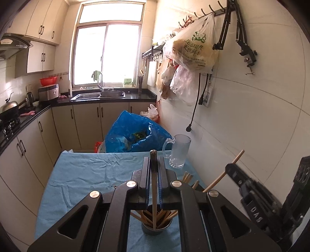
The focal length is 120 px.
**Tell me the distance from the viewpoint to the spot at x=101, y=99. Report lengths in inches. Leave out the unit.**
51.7

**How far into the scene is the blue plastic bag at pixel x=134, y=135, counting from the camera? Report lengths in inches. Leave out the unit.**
35.4

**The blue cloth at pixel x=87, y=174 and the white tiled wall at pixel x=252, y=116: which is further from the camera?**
blue cloth

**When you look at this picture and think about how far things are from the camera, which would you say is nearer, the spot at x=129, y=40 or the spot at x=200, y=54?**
spot at x=200, y=54

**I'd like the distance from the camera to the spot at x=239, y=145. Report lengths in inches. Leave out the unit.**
16.0

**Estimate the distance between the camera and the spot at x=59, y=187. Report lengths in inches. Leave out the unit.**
13.2

